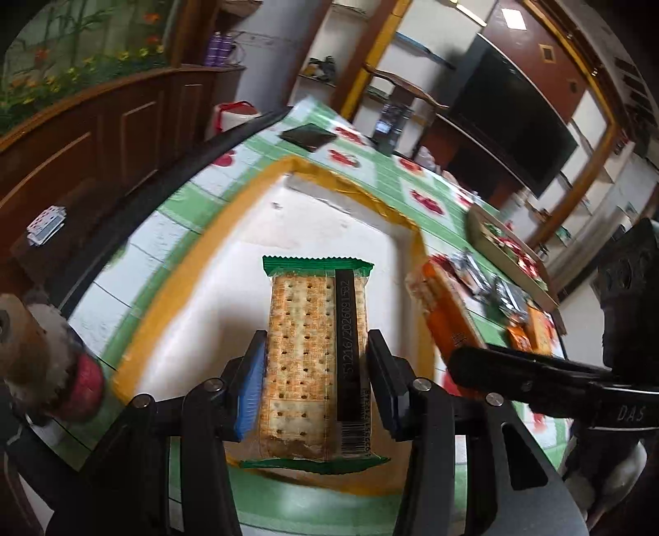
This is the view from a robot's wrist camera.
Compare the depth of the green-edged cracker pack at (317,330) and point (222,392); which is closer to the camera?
Point (222,392)
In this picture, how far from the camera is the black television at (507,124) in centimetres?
Approx. 113.8 centimeters
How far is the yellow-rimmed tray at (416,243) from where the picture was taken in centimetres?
Approx. 28.7 centimeters
